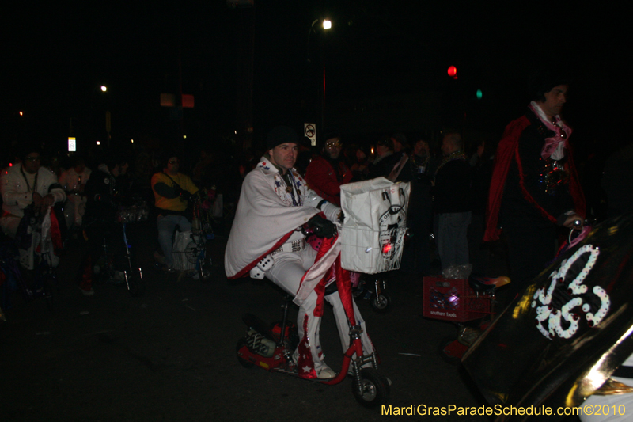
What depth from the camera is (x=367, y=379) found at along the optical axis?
11.2ft

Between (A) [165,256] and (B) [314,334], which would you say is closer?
(B) [314,334]

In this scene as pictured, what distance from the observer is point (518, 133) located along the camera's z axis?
3.59 m

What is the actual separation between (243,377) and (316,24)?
1191cm

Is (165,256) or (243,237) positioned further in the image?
(165,256)

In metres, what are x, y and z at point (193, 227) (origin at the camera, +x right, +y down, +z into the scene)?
(-2.05, 0.28, 7.55)

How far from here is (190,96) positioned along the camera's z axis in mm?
15734

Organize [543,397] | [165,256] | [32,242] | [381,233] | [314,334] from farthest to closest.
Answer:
[165,256], [32,242], [314,334], [381,233], [543,397]

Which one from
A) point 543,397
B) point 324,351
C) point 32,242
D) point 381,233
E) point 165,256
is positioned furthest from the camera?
point 165,256

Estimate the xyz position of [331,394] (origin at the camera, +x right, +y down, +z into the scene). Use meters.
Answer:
(0.13, 1.52, 3.76)

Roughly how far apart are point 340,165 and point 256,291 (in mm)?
2296

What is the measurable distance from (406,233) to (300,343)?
1.25 m

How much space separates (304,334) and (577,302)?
2417mm

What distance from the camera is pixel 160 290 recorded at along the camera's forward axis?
6.99 meters

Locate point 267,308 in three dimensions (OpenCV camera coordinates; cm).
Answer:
(-67, 131, 609)

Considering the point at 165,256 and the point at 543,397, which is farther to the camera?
the point at 165,256

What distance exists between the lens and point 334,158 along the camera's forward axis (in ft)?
21.3

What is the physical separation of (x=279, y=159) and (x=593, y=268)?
281 centimetres

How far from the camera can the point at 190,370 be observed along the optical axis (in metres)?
4.22

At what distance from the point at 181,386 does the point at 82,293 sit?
374cm

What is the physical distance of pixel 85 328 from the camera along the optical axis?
5.37 metres

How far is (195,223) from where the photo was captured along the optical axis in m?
7.59

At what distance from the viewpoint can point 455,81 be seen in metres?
10.2
